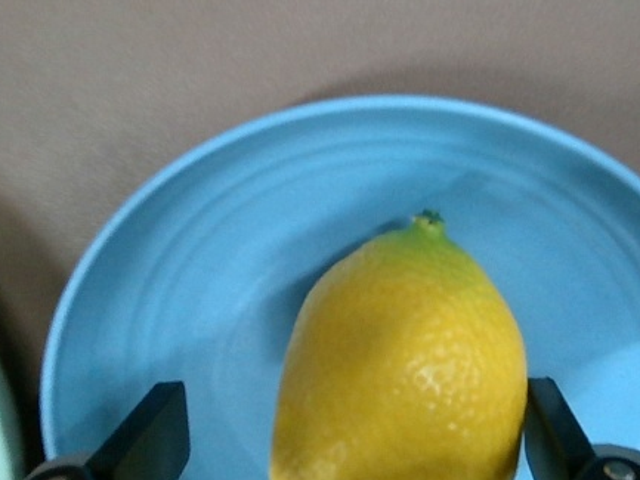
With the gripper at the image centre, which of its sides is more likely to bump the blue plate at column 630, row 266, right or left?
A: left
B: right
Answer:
B: right
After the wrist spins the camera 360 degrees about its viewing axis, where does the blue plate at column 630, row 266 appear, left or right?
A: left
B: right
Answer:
B: right
